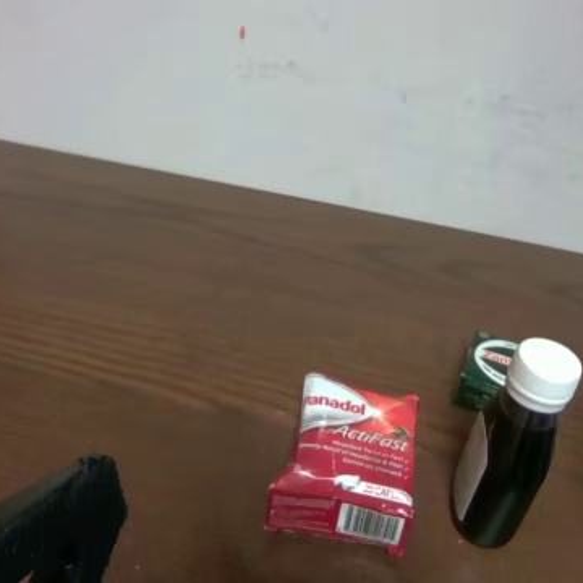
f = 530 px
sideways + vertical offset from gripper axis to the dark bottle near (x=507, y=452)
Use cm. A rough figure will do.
right: 7 cm and down: 10 cm

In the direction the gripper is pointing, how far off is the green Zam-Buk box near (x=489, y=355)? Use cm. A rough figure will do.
about 24 cm

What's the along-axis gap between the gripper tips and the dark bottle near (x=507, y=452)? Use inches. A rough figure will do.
about 4 in

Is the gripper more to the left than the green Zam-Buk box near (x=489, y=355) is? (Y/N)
Y

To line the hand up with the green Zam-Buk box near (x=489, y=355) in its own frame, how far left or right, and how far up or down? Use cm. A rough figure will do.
right: 9 cm and down: 13 cm

